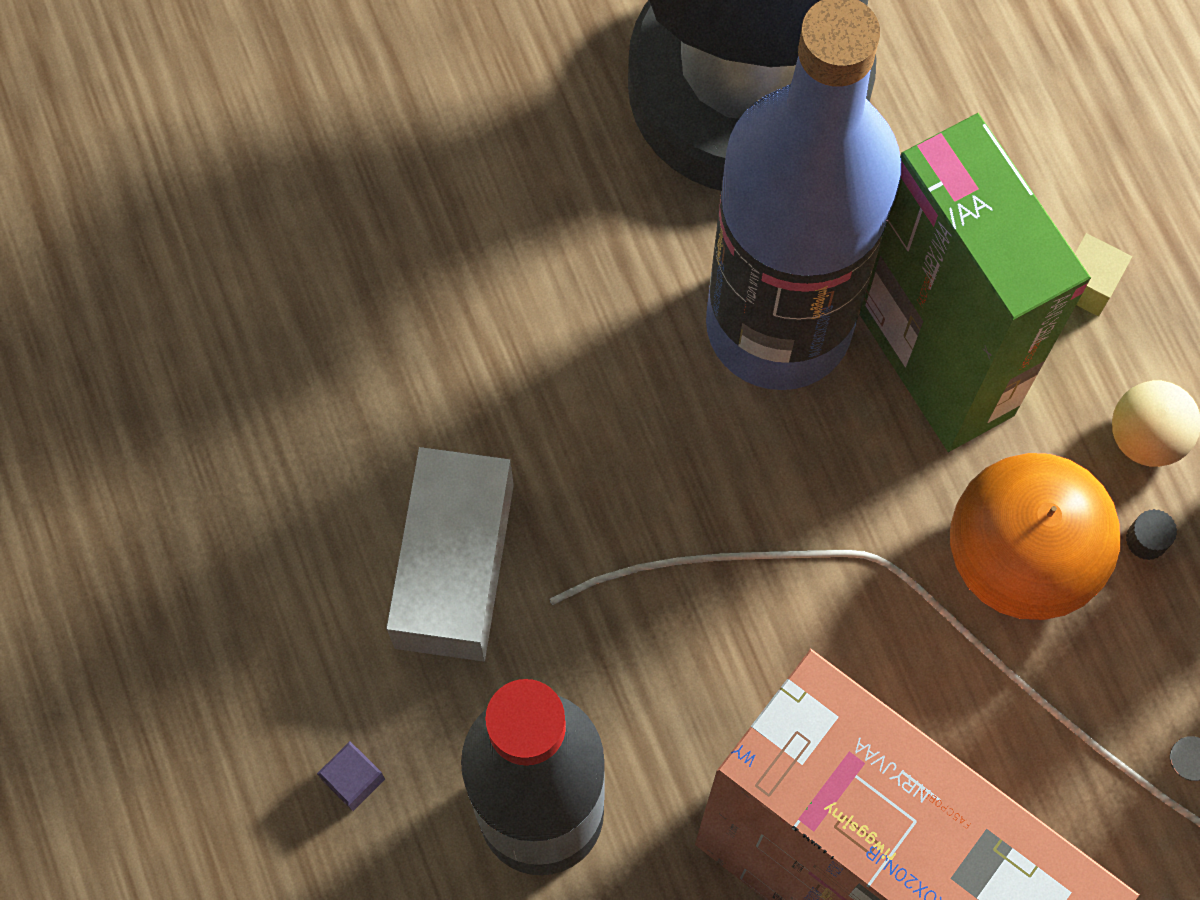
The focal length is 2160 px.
Operator: What is the distance between the camera and the bottle @ (803, 209), in meters? Roughly is fine.
Robot: Looks like 0.91 m.
Operator: What's the camera depth reading for the ball @ (1156, 423), in meters? Roughly is fine.
Robot: Estimated at 1.05 m.
Operator: how far between the bottle @ (803, 209) and the spot at (184, 702)
Give it in meters. Roughly is fine.
Robot: It's about 0.39 m.
Operator: For this image, is the spot at (506, 607) less than 2 m away from the camera?
Robot: yes
Operator: Checking: how far is the spot at (184, 702) from my camera right now, in meters? Roughly is fine.
Robot: I'd estimate 1.05 m.
Operator: Estimate how far from the lens the spot at (632, 173) is. Give it in meters. Roughly is fine.
Robot: It's roughly 1.14 m from the lens.
Operator: Is the spot at (773, 283) less than 2.4 m away from where the picture was taken?
Robot: yes
Operator: the spot at (707, 418) further than 2 m from cam
Robot: no
